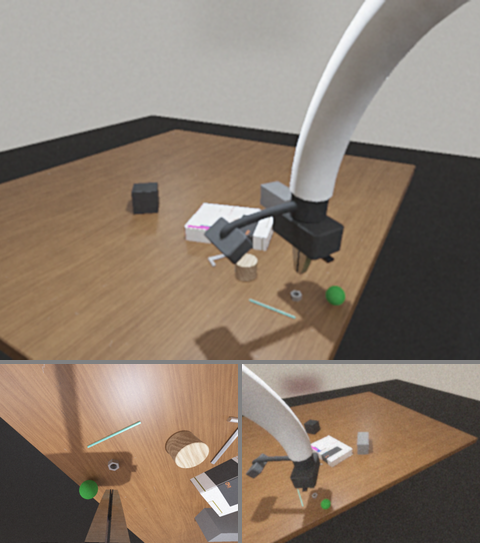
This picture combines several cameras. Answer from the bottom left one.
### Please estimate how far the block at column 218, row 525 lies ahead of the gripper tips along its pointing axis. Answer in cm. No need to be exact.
2 cm.

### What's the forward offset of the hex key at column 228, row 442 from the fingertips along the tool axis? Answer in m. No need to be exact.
0.06 m.

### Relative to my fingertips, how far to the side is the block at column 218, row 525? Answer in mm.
228 mm right.

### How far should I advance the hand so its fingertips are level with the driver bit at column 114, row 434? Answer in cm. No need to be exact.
5 cm.

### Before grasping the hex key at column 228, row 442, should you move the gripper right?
Yes.

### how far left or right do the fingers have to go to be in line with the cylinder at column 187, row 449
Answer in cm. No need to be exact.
9 cm right.

